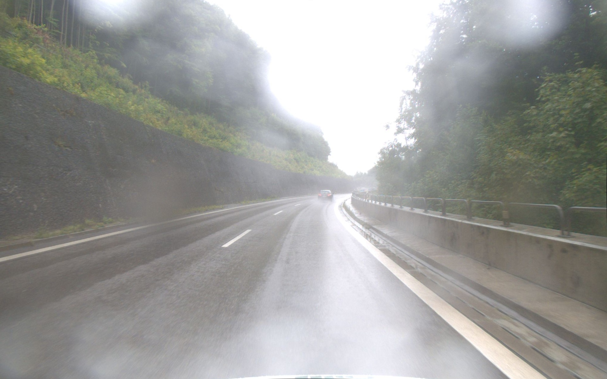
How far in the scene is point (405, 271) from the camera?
9818 millimetres

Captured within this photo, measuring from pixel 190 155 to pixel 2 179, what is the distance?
23.7m

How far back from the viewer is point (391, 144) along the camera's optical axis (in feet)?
143

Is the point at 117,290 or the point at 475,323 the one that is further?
the point at 117,290

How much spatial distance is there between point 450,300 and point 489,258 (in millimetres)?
2674

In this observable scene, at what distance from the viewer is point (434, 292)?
7.66 meters

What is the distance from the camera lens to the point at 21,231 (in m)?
13.9

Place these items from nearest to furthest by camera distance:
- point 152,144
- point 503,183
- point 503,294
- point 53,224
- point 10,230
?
point 503,294 → point 10,230 → point 53,224 → point 503,183 → point 152,144

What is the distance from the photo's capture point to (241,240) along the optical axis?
15.8 meters

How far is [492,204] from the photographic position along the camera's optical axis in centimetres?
1903

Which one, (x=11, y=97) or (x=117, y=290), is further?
(x=11, y=97)

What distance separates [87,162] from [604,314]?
18770 millimetres

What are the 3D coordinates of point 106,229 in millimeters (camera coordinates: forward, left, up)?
(17425, 6895, -1411)

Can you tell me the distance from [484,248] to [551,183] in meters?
9.84

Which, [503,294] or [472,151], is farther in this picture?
[472,151]

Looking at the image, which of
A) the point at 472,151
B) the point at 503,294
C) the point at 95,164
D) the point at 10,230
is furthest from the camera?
the point at 472,151

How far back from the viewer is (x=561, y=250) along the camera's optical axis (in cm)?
685

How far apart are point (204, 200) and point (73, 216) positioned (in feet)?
65.8

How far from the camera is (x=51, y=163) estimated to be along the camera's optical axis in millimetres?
16702

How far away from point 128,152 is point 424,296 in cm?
2043

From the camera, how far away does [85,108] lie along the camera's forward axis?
68.9 feet

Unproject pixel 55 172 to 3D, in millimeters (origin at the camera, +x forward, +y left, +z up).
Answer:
(16820, 8334, 444)

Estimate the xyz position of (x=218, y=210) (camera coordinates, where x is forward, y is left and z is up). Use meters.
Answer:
(34.98, 6.17, -1.59)
